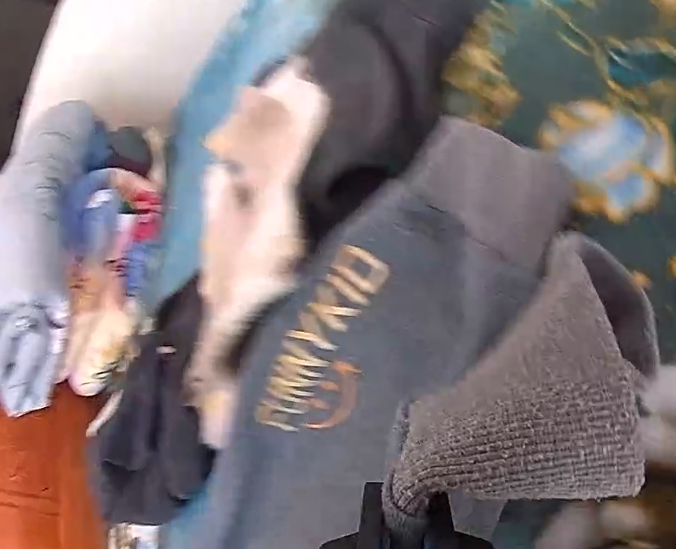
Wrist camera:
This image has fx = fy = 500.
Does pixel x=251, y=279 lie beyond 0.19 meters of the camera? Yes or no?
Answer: Yes
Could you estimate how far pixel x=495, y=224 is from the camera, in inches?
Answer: Around 9 inches
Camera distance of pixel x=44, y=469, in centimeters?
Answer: Around 104 centimeters
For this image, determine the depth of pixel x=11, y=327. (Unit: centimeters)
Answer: Around 88 centimeters
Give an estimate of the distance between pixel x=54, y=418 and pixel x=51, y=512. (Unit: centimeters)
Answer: Around 25 centimeters
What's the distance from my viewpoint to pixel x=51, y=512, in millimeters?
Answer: Around 979 millimeters
